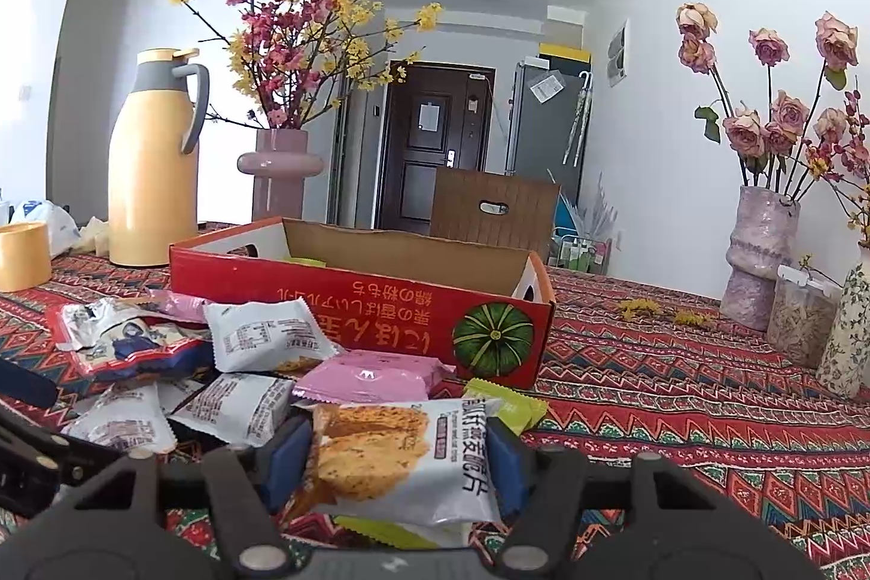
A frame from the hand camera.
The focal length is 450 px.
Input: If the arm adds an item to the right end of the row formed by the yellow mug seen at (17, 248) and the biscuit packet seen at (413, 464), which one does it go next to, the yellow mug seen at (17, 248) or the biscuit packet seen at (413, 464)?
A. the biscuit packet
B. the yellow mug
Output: A
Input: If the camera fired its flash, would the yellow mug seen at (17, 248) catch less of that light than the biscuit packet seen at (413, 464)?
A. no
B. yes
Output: B
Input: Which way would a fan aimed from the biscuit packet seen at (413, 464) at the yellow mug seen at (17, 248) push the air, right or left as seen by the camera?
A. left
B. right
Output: A
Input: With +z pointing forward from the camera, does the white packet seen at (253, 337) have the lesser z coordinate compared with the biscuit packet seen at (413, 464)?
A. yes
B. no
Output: B
